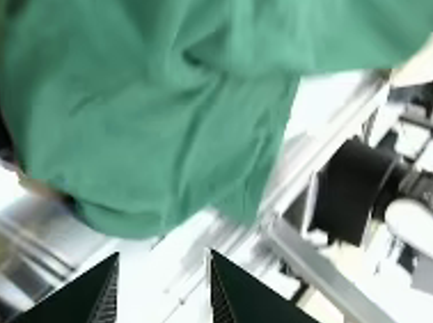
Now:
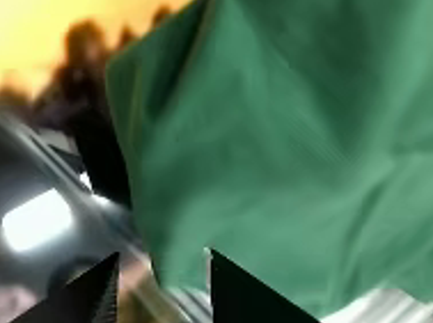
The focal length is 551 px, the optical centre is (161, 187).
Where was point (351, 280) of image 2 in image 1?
[186, 205]
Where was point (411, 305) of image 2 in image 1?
[240, 237]
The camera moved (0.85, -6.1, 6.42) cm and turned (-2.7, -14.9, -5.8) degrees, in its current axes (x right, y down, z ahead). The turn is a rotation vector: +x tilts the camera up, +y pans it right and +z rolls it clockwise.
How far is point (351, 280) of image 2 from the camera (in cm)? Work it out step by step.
Match in image 1: (186, 205)
Lens distortion: small
With the camera's turn undone = (186, 205) rotated by (2.7, 14.9, 5.8) degrees = (334, 189)
Disparity in y = 189 − 280 = -91 px
Pixels from centre = 189 − 187 = 2 px
Depth = (focal length × move down − pixels from centre × move ahead) ÷ disparity = (551 × (-6.1) − 2 × 6.42) ÷ (-91) = (-3361.1 − 12.84) ÷ (-91) = -3373.94 ÷ (-91) = 37.1 cm
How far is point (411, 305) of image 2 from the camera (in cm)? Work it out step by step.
Match in image 1: (240, 237)
Lens distortion: small
With the camera's turn undone = (240, 237) rotated by (2.7, 14.9, 5.8) degrees = (390, 229)
Disparity in y = 229 − 305 = -76 px
Pixels from centre = 229 − 187 = 42 px
Depth = (focal length × move down − pixels from centre × move ahead) ÷ disparity = (551 × (-6.1) − 42 × 6.42) ÷ (-76) = (-3361.1 − 269.64) ÷ (-76) = -3630.74 ÷ (-76) = 47.8 cm
